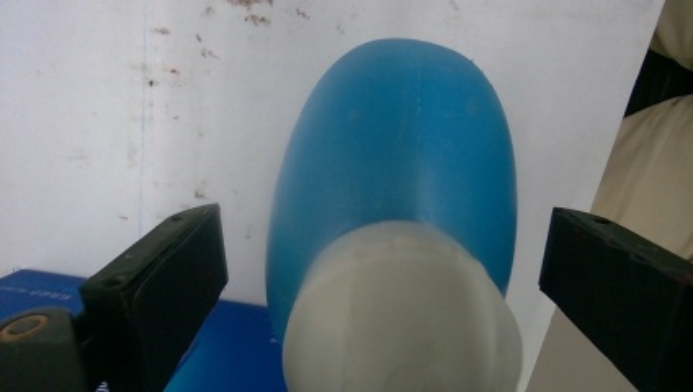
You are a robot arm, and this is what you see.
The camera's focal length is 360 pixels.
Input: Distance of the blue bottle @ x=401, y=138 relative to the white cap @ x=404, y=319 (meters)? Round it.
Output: 0.03 meters
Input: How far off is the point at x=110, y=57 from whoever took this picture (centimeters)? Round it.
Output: 21 centimeters
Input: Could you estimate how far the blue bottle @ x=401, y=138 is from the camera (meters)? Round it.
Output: 0.06 meters
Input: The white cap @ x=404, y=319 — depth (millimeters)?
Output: 42 millimeters
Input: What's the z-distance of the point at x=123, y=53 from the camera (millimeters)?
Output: 210 millimeters
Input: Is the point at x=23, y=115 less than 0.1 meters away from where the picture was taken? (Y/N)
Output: N
